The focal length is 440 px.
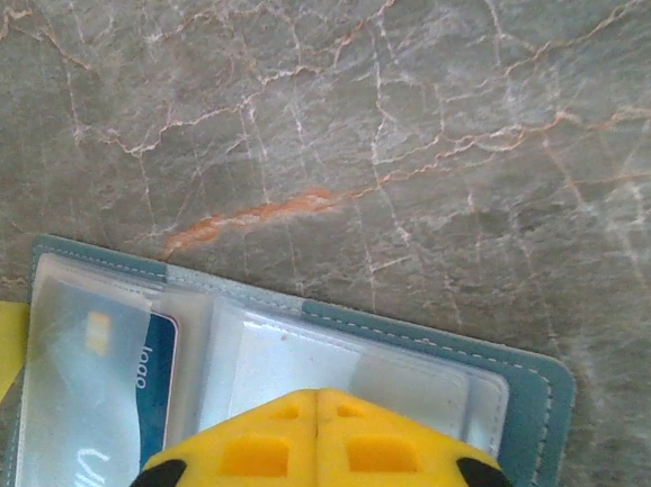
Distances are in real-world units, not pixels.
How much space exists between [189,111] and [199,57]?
1.4 cm

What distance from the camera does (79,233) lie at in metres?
0.138

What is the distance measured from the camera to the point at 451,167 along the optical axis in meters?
0.094

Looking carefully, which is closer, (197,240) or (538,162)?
(538,162)

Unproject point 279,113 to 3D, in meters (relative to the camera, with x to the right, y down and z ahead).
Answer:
(-0.011, -0.032, 0.109)

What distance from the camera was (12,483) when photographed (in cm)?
15.5

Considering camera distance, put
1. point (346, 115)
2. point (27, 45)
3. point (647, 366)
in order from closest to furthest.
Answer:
point (647, 366)
point (346, 115)
point (27, 45)

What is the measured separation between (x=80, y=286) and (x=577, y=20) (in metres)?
0.137

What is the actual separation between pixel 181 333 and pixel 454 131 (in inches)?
3.16

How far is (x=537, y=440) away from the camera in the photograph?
0.290 feet

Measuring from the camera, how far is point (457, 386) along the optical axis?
93 mm

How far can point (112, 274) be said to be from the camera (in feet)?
0.404

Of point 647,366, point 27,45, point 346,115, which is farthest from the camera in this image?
point 27,45

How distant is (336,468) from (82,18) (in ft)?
0.479

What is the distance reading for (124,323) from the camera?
11.5 cm

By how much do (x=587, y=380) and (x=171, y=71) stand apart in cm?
12.5

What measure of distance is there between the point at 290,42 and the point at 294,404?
8.3 centimetres

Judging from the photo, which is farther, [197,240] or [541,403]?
[197,240]

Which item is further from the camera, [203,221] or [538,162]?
[203,221]

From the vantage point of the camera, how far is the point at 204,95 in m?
0.117

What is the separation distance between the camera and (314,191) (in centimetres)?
10.6

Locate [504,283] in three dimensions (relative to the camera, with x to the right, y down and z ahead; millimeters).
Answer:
(37, 8, 91)

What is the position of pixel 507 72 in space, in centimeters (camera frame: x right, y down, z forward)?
(3.7, -3.4, 8.9)
